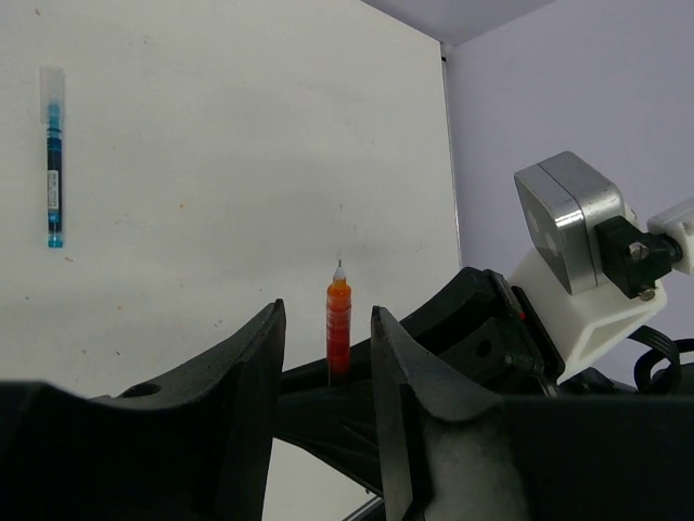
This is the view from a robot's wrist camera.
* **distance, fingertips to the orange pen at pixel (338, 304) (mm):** 12
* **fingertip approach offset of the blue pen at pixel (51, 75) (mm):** 244
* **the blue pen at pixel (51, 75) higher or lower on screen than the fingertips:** higher
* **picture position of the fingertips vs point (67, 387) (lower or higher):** higher
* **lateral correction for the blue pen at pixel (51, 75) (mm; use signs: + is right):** -232
